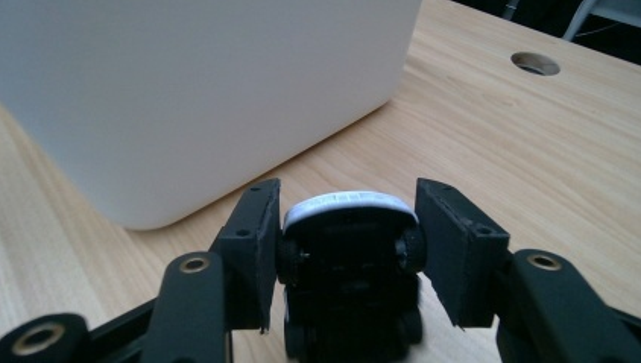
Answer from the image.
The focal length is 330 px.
lens-to-white roof seen at (348, 261) distance: 93 millimetres.
the point at (430, 44) distance from viewpoint: 371 millimetres.
dist the white roof seen at (348, 261) to the white plastic bin seen at (195, 90): 102 millimetres.
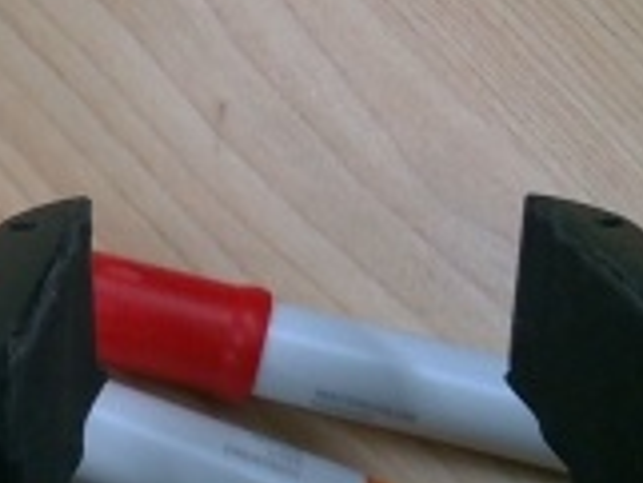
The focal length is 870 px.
lens-to-point at (281, 193) distance: 149 millimetres.
the point at (237, 209) distance from viewpoint: 147 millimetres.
dist the point at (237, 209) to the red marker seen at (269, 337): 28 millimetres.
